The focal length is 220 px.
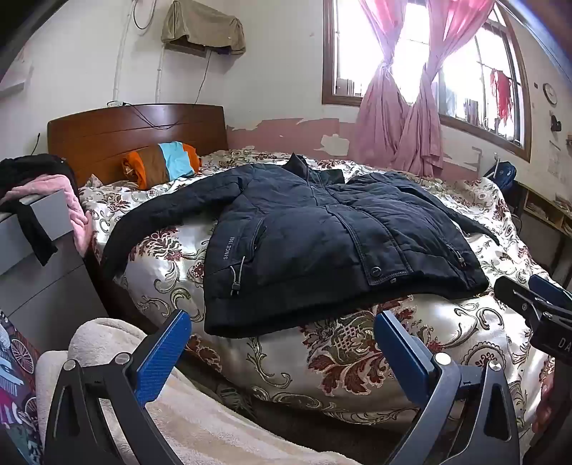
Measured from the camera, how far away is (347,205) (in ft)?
1.69

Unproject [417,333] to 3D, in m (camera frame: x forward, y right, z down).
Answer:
(0.222, 0.167, 0.104)

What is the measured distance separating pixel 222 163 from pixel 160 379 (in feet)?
5.13

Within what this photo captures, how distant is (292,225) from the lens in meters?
0.34

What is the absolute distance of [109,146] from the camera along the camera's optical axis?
81.8 cm

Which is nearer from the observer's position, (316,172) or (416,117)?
(316,172)

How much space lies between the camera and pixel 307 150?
155.8 cm

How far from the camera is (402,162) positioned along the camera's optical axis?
4.107 feet

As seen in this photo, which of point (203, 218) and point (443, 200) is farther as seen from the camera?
point (443, 200)

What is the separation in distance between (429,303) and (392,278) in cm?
7.4

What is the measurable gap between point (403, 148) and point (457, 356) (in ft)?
4.70

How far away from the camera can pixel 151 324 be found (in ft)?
1.40

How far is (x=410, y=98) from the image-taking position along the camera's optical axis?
1.08 m

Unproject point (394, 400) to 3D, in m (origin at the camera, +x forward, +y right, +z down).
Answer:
(0.227, 0.159, 0.212)

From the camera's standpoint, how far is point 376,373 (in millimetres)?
234

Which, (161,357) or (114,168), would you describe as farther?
(114,168)

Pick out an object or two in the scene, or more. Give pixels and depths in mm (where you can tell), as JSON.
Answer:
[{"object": "beige blanket", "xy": [200, 422]}, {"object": "large dark navy padded jacket", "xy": [322, 229], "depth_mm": 322}, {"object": "grey cabinet", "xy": [36, 258]}, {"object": "wooden headboard", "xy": [136, 132], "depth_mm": 946}]

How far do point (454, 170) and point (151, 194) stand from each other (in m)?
1.83
